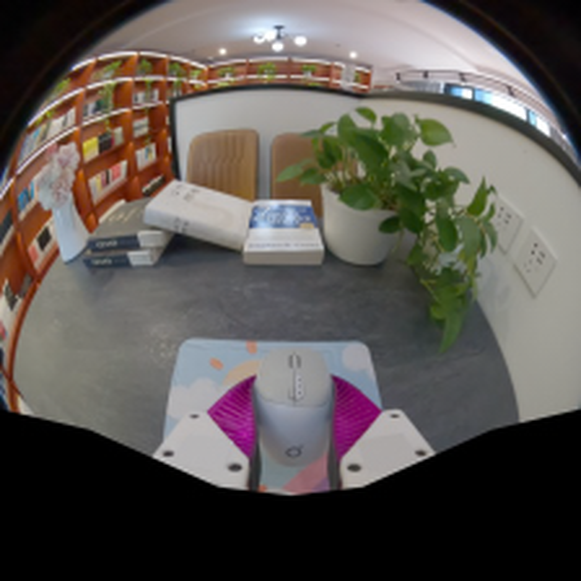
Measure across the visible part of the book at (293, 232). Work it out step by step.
Actual size ≈ 12.9 cm
Opposite edges: (250, 232), (317, 232)
Size in pixels = 317 − 250 = 67 px
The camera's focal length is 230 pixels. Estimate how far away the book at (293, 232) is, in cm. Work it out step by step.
Depth = focal length × actual size ÷ size in pixels = 230 × 12.9 ÷ 67 = 44.3 cm
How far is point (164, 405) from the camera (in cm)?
21.6
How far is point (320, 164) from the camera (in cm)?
31.1
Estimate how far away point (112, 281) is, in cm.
35.4
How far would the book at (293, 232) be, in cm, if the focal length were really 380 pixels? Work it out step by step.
Depth = focal length × actual size ÷ size in pixels = 380 × 12.9 ÷ 67 = 73.2 cm
